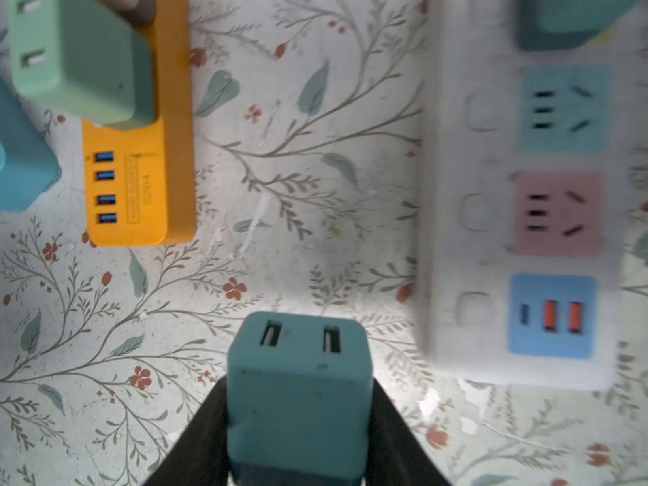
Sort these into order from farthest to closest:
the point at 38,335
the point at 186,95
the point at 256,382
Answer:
the point at 38,335, the point at 186,95, the point at 256,382

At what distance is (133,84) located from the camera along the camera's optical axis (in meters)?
0.12

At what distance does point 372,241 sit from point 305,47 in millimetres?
114

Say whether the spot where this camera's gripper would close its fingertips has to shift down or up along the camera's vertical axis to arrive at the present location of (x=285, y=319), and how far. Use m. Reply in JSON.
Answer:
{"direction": "up", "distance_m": 0.026}

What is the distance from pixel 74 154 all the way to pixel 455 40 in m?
0.23

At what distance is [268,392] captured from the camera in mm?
70

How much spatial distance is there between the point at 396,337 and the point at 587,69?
144 mm

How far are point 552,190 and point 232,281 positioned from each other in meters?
0.17

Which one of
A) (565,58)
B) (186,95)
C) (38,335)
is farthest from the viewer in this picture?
(38,335)

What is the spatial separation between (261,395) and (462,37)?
15.7cm

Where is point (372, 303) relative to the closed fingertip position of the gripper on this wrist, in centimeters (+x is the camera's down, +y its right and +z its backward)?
(-1.5, 3.8, -7.0)

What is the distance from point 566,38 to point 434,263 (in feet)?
0.32

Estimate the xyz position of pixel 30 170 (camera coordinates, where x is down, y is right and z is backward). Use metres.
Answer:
(-0.043, -0.185, -0.153)

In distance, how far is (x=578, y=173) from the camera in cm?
12.7

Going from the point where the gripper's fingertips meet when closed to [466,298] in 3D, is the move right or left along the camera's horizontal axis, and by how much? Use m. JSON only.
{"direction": "right", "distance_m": 0.075}

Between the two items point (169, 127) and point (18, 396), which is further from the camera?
point (18, 396)

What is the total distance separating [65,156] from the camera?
0.552 ft

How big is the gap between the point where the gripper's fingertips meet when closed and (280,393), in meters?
0.03

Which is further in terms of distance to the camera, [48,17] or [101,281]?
[101,281]

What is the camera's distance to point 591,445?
0.16 meters

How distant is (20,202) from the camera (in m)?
0.16

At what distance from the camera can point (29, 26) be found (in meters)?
0.09

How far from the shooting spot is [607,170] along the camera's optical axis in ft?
0.42

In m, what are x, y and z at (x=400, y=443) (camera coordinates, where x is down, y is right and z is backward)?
(0.044, 0.018, -0.067)

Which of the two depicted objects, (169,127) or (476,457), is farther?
(476,457)

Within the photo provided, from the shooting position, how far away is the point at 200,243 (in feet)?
0.55

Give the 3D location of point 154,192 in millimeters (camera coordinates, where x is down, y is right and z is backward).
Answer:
(-25, -90, -136)
